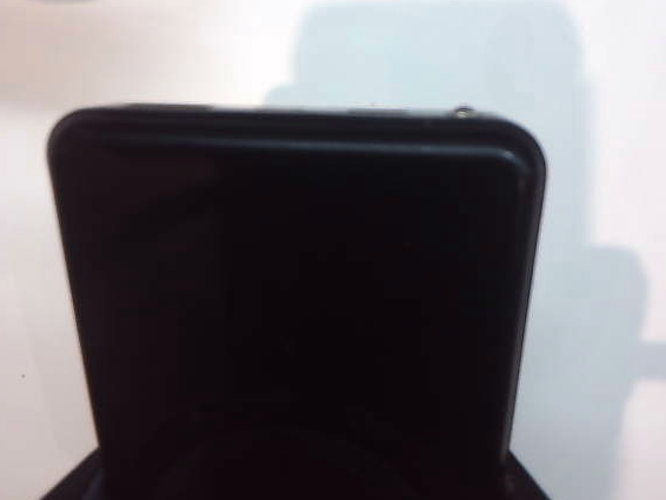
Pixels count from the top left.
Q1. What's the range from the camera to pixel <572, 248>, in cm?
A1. Around 16.2 centimetres.

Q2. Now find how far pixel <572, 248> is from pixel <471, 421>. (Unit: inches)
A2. Just about 4.1 inches.

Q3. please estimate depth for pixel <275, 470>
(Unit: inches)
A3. 3.2 inches.

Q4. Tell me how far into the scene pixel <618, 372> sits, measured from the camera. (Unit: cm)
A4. 16.6 centimetres from the camera.

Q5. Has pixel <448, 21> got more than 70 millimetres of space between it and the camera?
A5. yes

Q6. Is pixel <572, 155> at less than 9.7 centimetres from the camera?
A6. no

